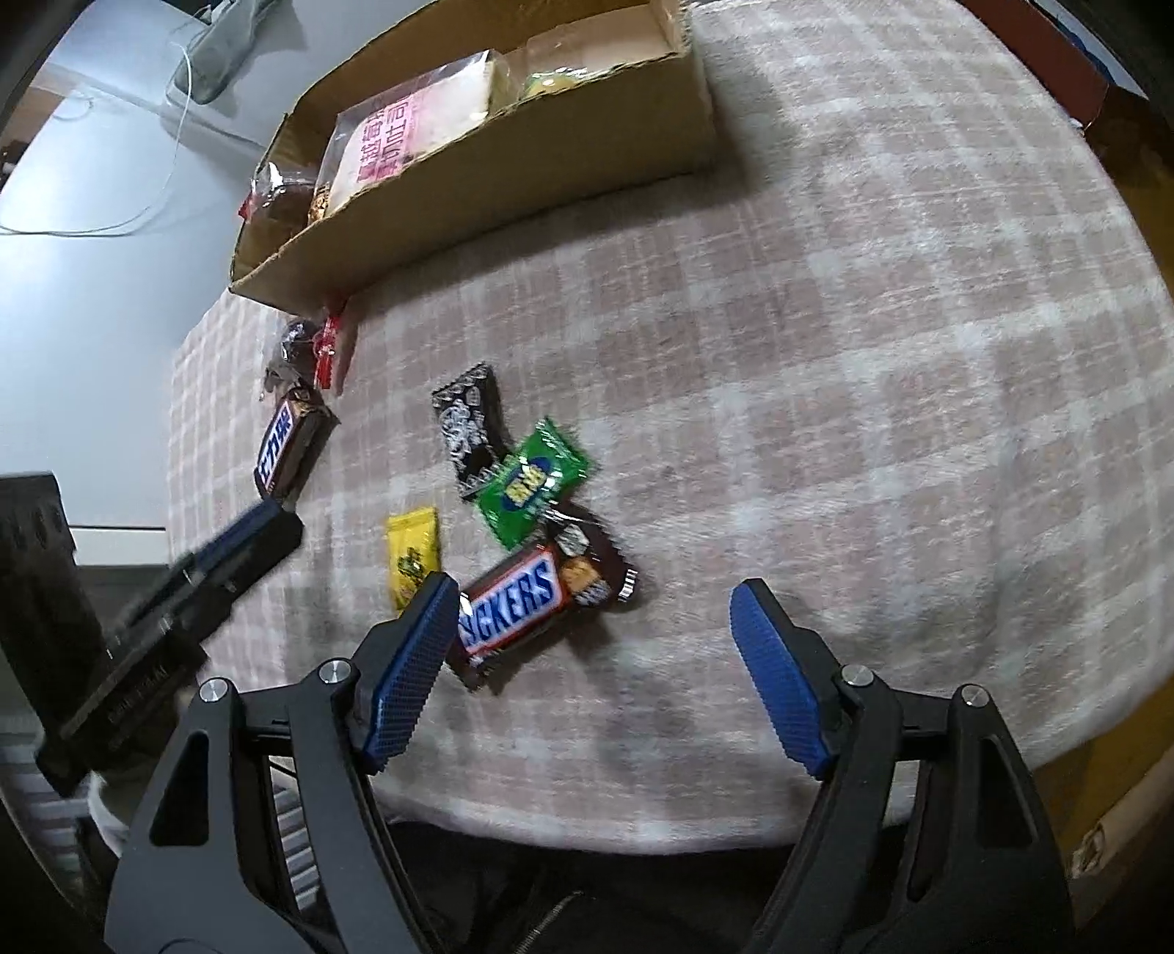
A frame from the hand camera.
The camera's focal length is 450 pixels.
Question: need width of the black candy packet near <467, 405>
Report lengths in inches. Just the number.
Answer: 1.0

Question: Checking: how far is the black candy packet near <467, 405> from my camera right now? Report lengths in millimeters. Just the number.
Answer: 171

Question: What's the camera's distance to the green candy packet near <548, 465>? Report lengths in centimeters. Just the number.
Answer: 15.5

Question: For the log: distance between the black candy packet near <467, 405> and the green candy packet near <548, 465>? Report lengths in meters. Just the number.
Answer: 0.044

